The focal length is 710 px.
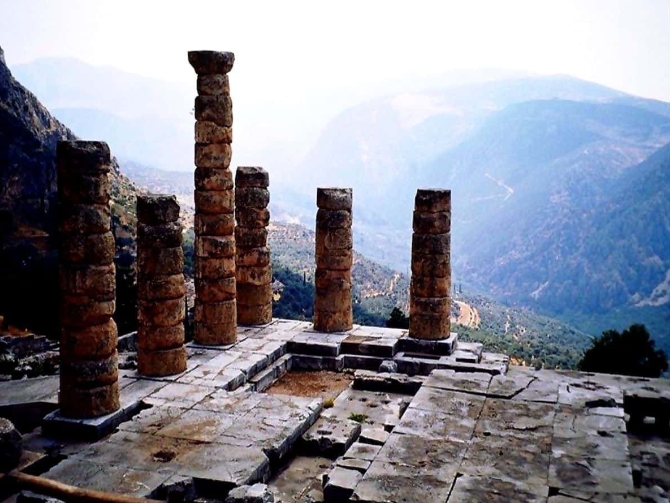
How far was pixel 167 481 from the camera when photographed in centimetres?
938

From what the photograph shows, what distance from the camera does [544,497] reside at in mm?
8399

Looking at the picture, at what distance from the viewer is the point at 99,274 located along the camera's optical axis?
11.6 meters

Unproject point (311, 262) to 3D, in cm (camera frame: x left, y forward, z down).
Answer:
(187, 5612, 89)

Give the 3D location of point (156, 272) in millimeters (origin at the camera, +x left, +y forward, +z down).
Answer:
(3454, 13775, 405)

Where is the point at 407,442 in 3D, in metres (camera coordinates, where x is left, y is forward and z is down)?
(-1.02, 10.10, 2.71)

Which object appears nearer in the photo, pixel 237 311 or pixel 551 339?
pixel 237 311

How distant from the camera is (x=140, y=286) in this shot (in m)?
14.0

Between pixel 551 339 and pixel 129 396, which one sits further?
pixel 551 339

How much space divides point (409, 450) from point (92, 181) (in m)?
6.40

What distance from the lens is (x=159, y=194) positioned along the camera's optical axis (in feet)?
44.3

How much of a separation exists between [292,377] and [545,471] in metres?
7.90

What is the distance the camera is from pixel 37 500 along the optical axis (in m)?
8.99

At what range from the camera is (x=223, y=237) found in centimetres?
1612

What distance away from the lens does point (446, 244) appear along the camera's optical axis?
16.4m

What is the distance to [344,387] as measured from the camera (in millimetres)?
15449

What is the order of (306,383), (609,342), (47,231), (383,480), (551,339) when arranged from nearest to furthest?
(383,480)
(306,383)
(609,342)
(47,231)
(551,339)

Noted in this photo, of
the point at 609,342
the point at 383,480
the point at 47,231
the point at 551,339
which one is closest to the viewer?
the point at 383,480

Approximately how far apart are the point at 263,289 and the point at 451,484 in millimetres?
10228

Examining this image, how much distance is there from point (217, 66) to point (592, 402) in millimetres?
10130

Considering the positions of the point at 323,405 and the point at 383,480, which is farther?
the point at 323,405

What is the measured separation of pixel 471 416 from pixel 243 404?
403 centimetres

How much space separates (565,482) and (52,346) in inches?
757
